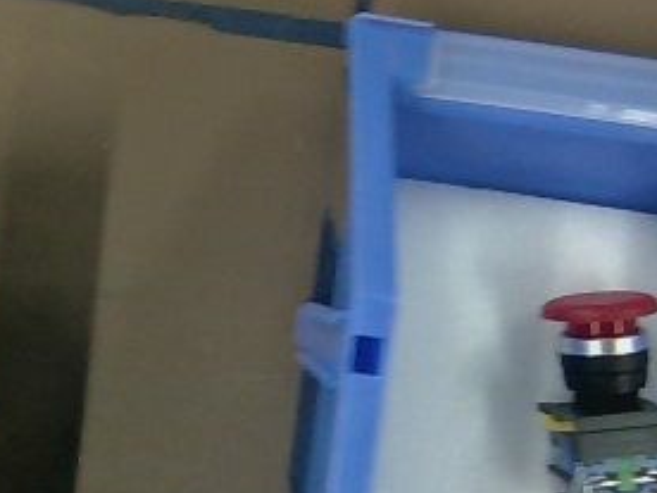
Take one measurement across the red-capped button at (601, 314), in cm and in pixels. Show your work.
True span ≈ 3.7 cm
Edge pixels: (543, 314), (646, 314)
Span in the image = 646 - 543 = 103 px
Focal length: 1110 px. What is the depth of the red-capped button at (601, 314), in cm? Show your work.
Depth = focal length × true span / span in the image = 1110 × 3.7 / 103 = 39.9 cm
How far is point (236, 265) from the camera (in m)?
0.46
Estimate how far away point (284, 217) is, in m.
0.46
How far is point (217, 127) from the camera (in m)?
0.45
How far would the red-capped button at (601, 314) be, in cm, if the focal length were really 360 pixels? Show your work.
Depth = focal length × true span / span in the image = 360 × 3.7 / 103 = 12.9 cm
